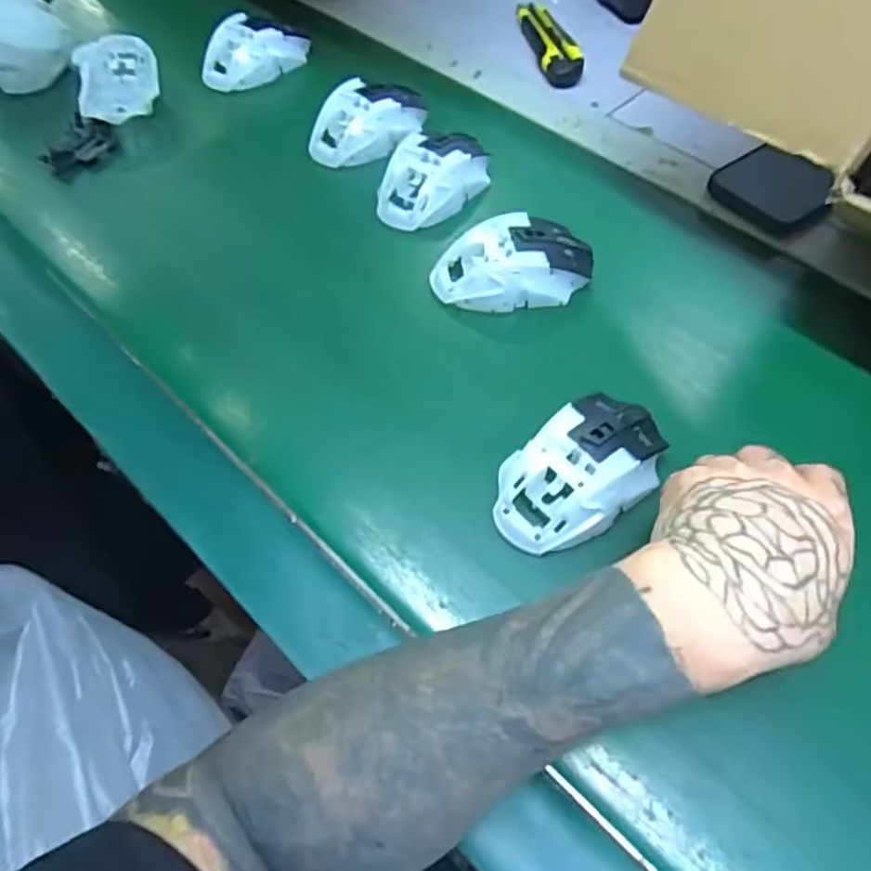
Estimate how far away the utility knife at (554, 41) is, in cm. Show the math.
Edges: (529, 2), (570, 88)
Real size across the line of sight ≈ 9.5 cm
Apparent size = sqrt((570 - 529)^2 + (88 - 2)^2) = 95 px
Focal length ≈ 640 px
Depth = focal length * real size / apparent size = 640 * 9.5 / 95 = 64.0 cm
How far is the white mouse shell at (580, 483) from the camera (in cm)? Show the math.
Edges: (501, 537), (649, 413)
Real size across the line of sight ≈ 11.1 cm
Apparent size = sqrt((649 - 501)^2 + (537 - 413)^2) = 193 px
Depth = focal length * real size / apparent size = 640 * 11.1 / 193 = 36.8 cm
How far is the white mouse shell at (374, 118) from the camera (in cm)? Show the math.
Edges: (314, 123), (424, 123)
Real size across the line of sight ≈ 9.6 cm
Apparent size = 424 - 314 = 110 px
Depth = focal length * real size / apparent size = 640 * 9.6 / 110 = 55.9 cm
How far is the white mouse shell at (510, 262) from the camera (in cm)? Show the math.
Edges: (429, 275), (593, 254)
Real size across the line of sight ≈ 11.9 cm
Apparent size = sqrt((593 - 429)^2 + (275 - 254)^2) = 165 px
Depth = focal length * real size / apparent size = 640 * 11.9 / 165 = 46.2 cm
